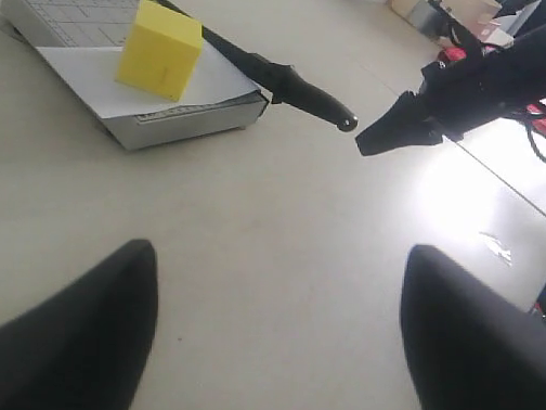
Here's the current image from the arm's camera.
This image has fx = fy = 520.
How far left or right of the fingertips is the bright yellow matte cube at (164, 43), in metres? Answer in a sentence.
The left/right displacement of the bright yellow matte cube at (164, 43) relative to the tool tip is 0.097m to the left.
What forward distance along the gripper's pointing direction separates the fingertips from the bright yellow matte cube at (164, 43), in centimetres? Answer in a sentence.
To be level with the bright yellow matte cube at (164, 43), the gripper must still advance 35.7cm.
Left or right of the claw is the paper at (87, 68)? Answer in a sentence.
For alignment with the paper at (87, 68), the direction of travel is left.
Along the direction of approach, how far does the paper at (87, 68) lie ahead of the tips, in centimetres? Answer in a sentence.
The approach depth from the fingertips to the paper at (87, 68) is about 36.3cm.
